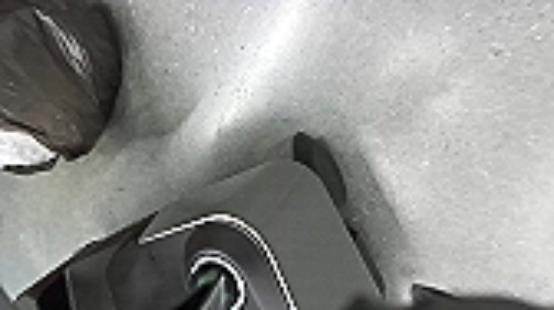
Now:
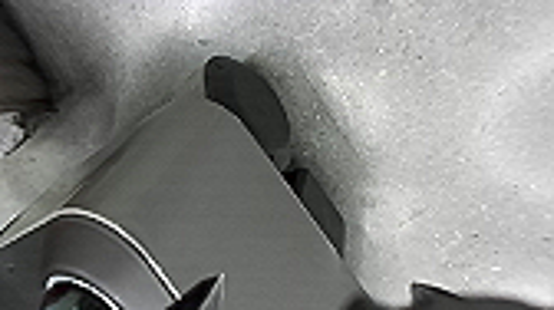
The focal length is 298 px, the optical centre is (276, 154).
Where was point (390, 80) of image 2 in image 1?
[432, 169]
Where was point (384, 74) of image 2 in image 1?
[427, 164]
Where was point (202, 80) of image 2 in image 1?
[291, 148]
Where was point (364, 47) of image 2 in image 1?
[412, 141]
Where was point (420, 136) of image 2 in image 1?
[456, 218]
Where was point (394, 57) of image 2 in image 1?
[436, 152]
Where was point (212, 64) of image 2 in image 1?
[298, 139]
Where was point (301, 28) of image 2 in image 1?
[363, 120]
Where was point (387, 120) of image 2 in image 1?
[428, 200]
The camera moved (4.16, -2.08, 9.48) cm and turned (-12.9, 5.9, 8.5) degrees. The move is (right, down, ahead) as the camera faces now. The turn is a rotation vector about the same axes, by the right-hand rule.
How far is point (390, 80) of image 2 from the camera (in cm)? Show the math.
Same point in image 1: (432, 169)
Lens distortion: small
Corrected for the turn = (432, 169) rotated by (12.9, -5.9, -8.5) degrees = (393, 82)
Disparity in x = 393 - 390 = 3 px, too small to triangulate
Depth ≈ 33.4 cm
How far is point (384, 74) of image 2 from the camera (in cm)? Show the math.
Same point in image 1: (427, 164)
Lens distortion: small
Corrected for the turn = (427, 164) rotated by (12.9, -5.9, -8.5) degrees = (388, 77)
Disparity in x = 388 - 384 = 4 px, too small to triangulate
Depth ≈ 33.3 cm
